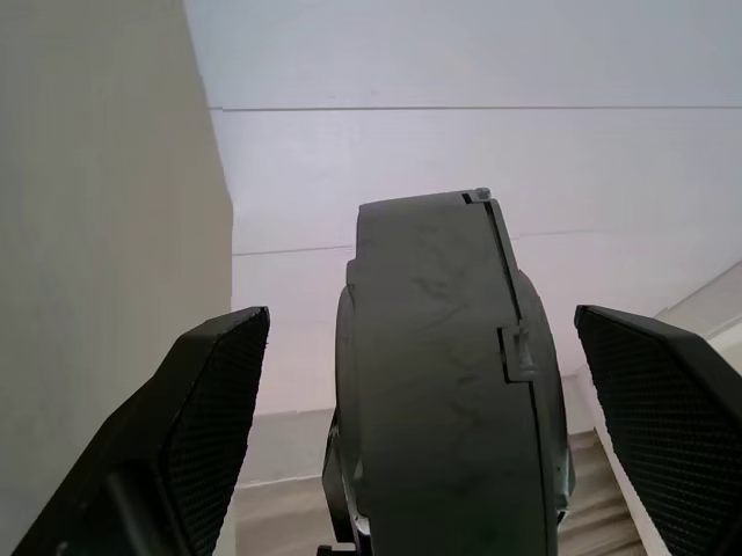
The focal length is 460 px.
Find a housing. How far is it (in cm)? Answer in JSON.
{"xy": [429, 383], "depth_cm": 8.5}
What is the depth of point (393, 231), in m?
0.11
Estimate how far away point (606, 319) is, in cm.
9.0
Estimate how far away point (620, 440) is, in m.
0.09
